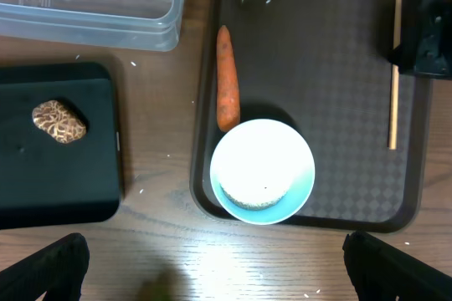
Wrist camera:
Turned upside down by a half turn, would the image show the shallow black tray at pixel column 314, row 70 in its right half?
No
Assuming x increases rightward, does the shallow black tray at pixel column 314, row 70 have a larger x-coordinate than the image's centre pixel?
Yes
